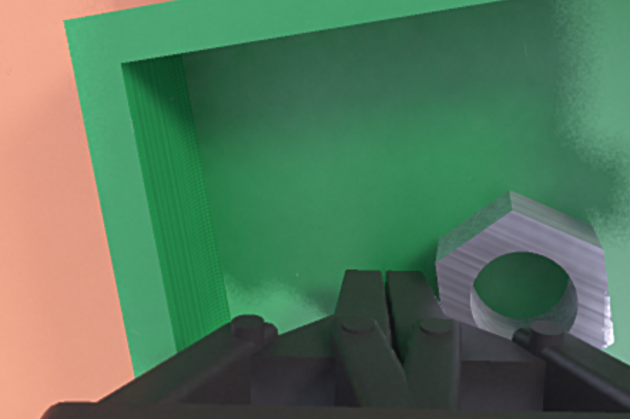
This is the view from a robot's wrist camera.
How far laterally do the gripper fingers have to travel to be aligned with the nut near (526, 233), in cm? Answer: right: 2.1
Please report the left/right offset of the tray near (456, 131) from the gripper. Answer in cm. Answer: right: 1.3
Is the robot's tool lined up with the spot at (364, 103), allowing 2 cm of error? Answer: No
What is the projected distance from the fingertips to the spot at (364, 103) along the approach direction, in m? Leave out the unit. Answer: 0.008
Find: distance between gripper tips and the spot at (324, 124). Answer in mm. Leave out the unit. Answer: 36
